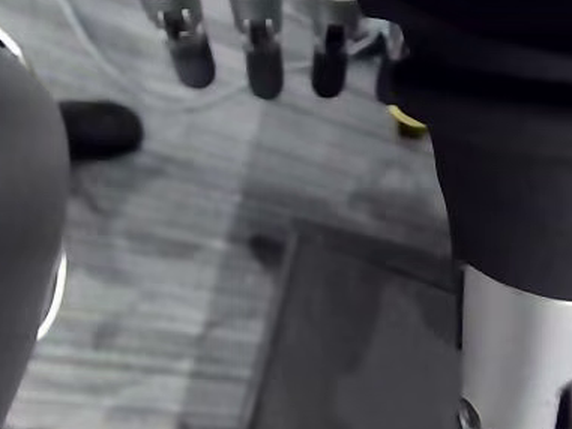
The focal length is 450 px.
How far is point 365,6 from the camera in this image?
0.062 metres

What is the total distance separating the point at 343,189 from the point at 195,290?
0.852 ft

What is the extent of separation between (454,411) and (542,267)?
0.498ft

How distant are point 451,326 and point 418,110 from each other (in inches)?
6.72

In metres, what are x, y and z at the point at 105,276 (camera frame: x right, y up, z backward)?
(-0.227, -0.078, -0.590)

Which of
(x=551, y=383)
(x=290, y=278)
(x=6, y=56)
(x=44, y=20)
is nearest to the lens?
(x=551, y=383)

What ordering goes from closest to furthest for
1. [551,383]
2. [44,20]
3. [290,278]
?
[551,383] → [290,278] → [44,20]

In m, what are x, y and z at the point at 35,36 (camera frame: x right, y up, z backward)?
(-0.296, 0.211, -0.533)

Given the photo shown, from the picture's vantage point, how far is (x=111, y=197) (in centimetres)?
58.2

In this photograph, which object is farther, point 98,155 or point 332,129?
point 332,129

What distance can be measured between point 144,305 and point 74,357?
10.0 cm

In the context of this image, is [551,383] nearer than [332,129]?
Yes

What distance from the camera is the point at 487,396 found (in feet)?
0.304

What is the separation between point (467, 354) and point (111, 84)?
0.571m

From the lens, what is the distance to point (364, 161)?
69.8cm

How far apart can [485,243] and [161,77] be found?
22.86 inches

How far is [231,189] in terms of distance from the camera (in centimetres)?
63.3

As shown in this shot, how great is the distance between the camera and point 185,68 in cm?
13.3

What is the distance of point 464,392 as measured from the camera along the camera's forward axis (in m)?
0.099

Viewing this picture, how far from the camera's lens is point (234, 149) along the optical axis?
628 mm

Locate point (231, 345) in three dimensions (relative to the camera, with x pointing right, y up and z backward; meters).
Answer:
(-0.075, -0.184, -0.657)

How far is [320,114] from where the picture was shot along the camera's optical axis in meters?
0.664
